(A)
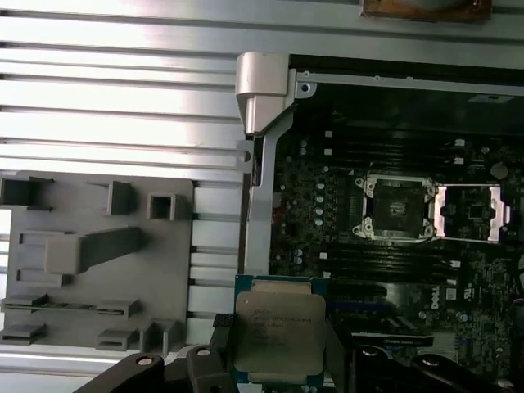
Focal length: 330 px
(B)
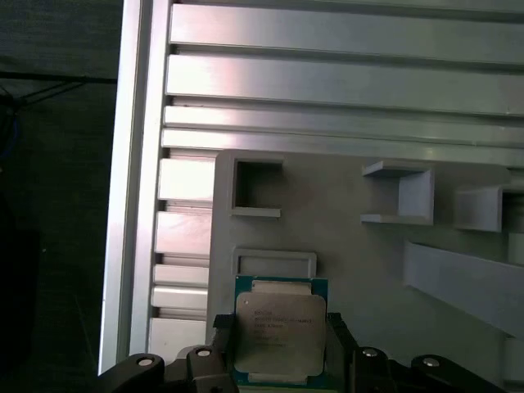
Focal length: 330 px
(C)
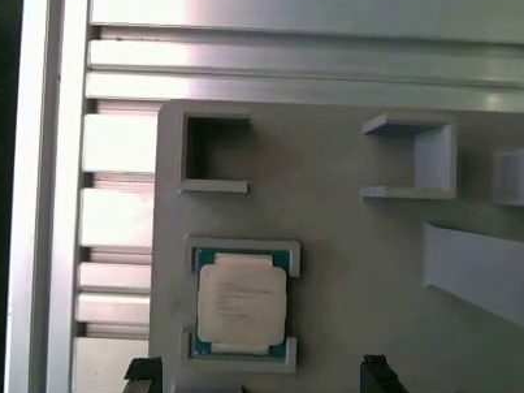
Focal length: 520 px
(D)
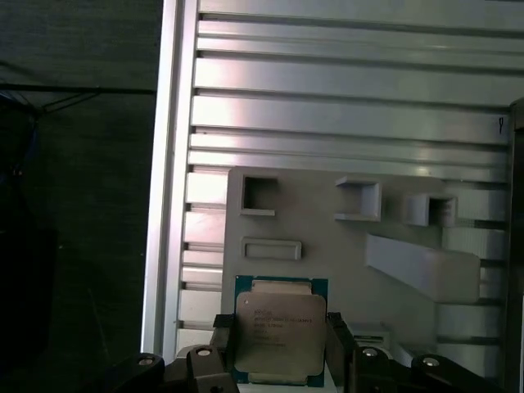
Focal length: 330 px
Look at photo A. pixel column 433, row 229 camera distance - 0.368 m
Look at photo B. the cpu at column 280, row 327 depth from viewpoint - 0.151 m
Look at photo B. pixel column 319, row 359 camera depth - 0.151 m
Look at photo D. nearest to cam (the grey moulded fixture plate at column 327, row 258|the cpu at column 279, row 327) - The cpu
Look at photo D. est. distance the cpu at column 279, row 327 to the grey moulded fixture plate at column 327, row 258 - 0.182 m
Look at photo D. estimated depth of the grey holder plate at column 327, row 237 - 0.325 m
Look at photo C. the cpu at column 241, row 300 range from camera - 0.257 m
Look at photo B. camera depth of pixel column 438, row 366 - 0.105 m
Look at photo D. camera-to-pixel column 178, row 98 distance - 0.339 m
